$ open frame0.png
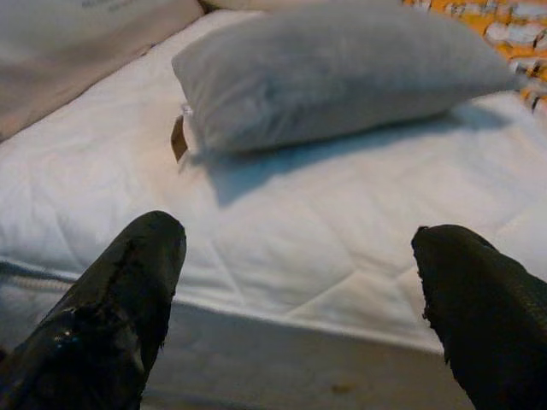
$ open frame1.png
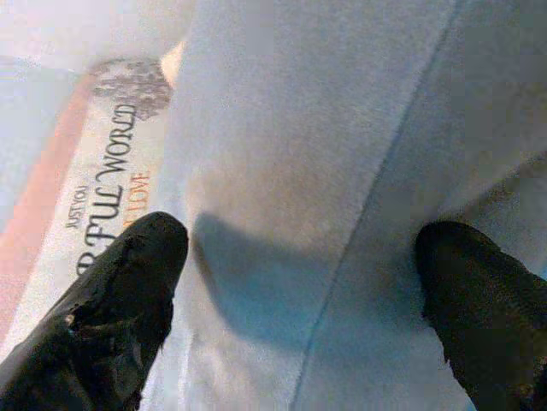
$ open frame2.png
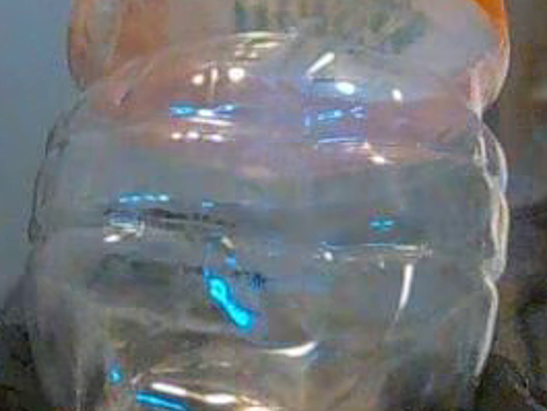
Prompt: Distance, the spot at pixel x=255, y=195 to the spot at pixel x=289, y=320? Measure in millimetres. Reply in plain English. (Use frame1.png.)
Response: Roughly 35 millimetres.

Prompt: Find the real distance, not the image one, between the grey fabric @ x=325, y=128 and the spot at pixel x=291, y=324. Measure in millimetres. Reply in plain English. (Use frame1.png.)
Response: Roughly 52 millimetres.

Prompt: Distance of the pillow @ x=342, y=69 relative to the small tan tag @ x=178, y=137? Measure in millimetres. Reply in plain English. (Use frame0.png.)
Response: Around 198 millimetres.

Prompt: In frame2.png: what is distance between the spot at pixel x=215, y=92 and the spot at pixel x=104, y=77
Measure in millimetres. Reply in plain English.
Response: My estimate is 16 millimetres.

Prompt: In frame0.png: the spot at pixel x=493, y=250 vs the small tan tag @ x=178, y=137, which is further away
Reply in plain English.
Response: Looks like the small tan tag @ x=178, y=137.

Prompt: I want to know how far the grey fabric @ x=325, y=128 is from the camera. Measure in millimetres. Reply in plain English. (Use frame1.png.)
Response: The depth is 74 millimetres.

